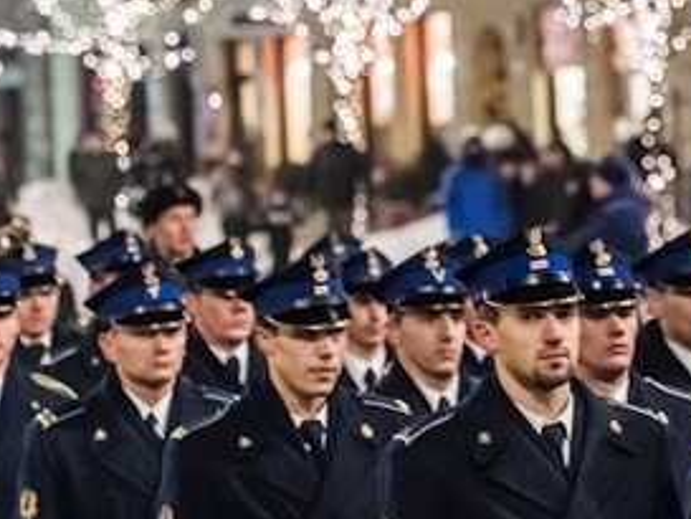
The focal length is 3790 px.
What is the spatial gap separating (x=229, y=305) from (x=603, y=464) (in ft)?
12.7

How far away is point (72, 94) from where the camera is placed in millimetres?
62644

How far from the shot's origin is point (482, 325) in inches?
369

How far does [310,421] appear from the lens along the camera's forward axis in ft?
32.6

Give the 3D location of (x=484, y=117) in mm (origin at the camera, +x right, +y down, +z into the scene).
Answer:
(1827, -1862, 49775)

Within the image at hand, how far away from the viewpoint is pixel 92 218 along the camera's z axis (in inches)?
1613

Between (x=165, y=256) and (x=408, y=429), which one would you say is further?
(x=165, y=256)

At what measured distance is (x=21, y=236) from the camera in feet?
49.3

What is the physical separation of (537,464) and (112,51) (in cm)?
4002

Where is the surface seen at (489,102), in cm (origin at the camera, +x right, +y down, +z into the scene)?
(189, -206, 4965)

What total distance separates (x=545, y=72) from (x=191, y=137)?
11.5m

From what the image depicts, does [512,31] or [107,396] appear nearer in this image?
[107,396]

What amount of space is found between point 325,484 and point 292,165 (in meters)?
38.3

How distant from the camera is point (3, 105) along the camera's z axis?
2615 inches

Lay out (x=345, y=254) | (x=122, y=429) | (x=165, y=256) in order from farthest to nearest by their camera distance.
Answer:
(x=165, y=256) → (x=345, y=254) → (x=122, y=429)

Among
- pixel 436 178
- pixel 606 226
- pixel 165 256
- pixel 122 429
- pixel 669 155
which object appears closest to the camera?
pixel 122 429

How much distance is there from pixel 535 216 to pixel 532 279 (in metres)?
20.4

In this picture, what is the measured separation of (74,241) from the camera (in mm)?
40313

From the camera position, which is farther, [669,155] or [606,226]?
[669,155]

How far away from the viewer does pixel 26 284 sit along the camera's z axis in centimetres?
1373

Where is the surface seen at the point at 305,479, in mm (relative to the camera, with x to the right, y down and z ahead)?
(-105, 568, 9782)

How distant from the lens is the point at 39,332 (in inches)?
553

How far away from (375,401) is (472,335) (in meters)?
1.47
